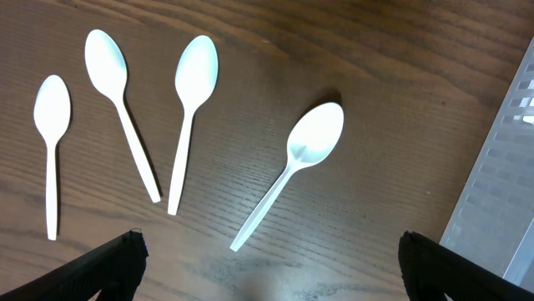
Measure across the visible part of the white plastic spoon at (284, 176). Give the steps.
Physical span ≈ 16.9 cm
Edge pixels: (232, 249), (338, 104)
Span in pixels = √((338 - 232)² + (249 - 104)²) = 180 px
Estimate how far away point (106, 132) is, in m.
0.26
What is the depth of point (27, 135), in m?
0.27
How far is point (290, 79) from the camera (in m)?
0.23
